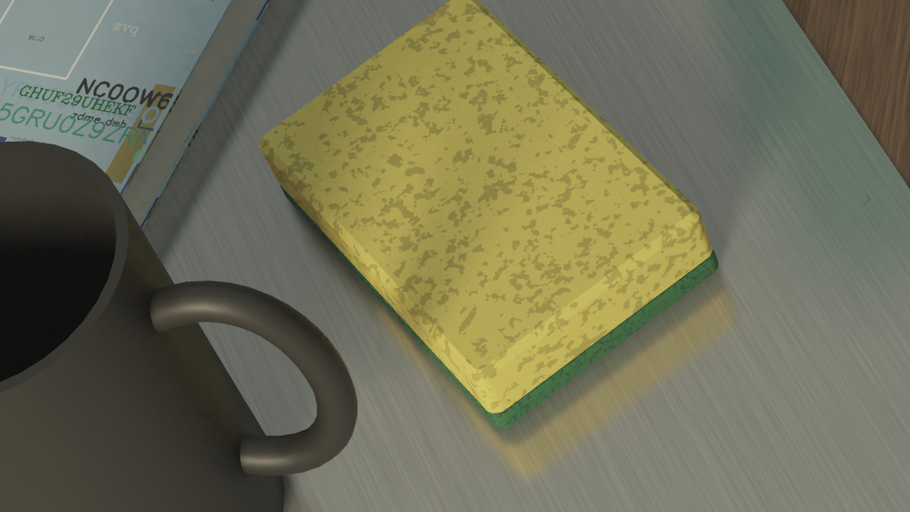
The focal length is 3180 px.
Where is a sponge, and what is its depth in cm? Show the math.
Position in the image: (489, 208)
Edge pixels: (382, 301), (593, 108)
Size in pixels = √((593 − 382)² + (301 − 108)²) = 286 px
Physical size ≈ 7.5 cm
Depth = focal length × physical size ÷ size in pixels = 3180 × 7.5 ÷ 286 = 83.4 cm
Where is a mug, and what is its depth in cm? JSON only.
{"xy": [134, 362], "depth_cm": 74.0}
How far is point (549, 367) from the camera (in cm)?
80.8
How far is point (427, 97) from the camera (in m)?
0.854
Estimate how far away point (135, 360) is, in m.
0.740
